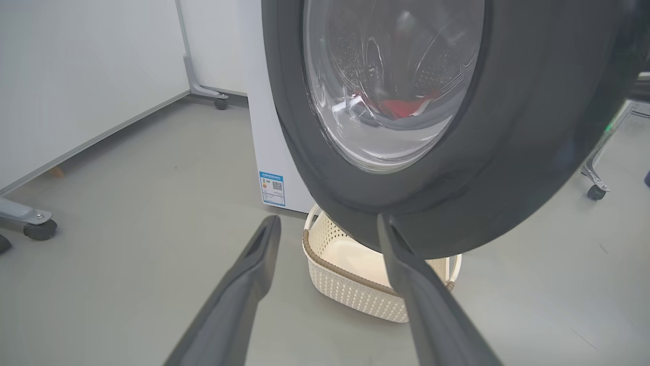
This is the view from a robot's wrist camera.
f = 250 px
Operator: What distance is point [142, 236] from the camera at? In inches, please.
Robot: 24.3 inches.
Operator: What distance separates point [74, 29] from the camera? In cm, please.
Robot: It's 68.1 centimetres away.
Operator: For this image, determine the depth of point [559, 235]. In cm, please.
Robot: It's about 75.2 centimetres away.
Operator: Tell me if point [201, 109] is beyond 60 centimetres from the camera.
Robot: Yep.
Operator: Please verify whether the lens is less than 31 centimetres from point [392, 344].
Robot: Nope.
